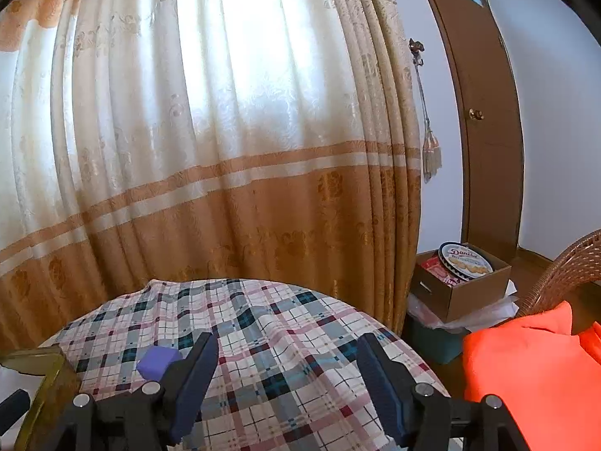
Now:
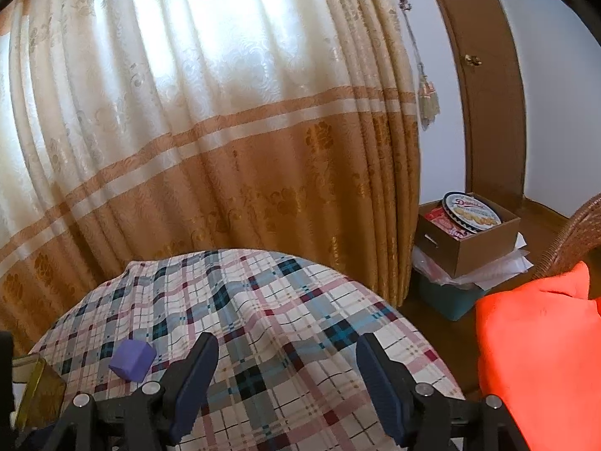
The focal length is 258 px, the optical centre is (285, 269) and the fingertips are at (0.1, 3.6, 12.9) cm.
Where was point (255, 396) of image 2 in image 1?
[281, 396]
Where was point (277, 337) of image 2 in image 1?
[299, 350]
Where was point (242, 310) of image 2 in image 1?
[267, 329]
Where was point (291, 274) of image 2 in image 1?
[308, 303]
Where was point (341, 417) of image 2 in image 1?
[354, 411]
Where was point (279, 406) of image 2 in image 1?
[302, 404]
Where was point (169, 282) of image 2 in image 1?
[193, 302]
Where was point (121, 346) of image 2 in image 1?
[148, 352]
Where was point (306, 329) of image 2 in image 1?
[323, 346]
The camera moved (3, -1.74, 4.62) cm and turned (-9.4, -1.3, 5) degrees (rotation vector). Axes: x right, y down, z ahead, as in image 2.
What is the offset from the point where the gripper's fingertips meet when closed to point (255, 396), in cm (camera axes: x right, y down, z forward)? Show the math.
In image 1: (281, 396)
Lens distortion: large, but it mostly cancels out here
Corrected for the turn = (281, 396) rotated by (9.4, 1.3, -5) degrees = (296, 347)
Disparity in y = 347 - 396 = -49 px
Pixels from centre = 347 - 269 = 78 px
Depth = (focal length × move down - pixels from centre × move ahead) / disparity = (258 × (-1.74) - 78 × 4.62) / (-49) = (-448.92 - 360.36) / (-49) = -809.28 / (-49) = 16.5 cm
Right of the camera ≈ -2.1 cm
Down from the camera ≈ 8.9 cm
From the fingertips = (right, down, depth) - fingertips = (-2.1, 8.9, 16.5) - (0.1, 3.6, 12.9) = (-2.2, 5.3, 3.6) cm
Between the fingers? no
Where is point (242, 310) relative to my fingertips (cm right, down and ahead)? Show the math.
In image 1: (267, 329)
Lens distortion: small
Corrected for the turn = (267, 329) rotated by (9.4, 1.3, -5) degrees = (277, 287)
Disparity in x = 277 - 242 = 35 px
Pixels from centre = 277 - 285 = -8 px
Depth = (focal length × move right - pixels from centre × move ahead) / disparity = (258 × 3 - (-8) × 4.62) / 35 = (774 - (-36.96)) / 35 = 810.96 / 35 = 23.2 cm
Right of the camera = (x - centre x) × depth / focal length = (242 - 285) × 23.2 / 258 = -3.9 cm
Down from the camera = (y - centre y) × depth / focal length = (310 - 269) × 23.2 / 258 = 3.7 cm
From the fingertips = (right, down, depth) - fingertips = (-3.9, 3.7, 23.2) - (0.1, 3.6, 12.9) = (-4.0, 0.1, 10.3) cm
Between the fingers? no
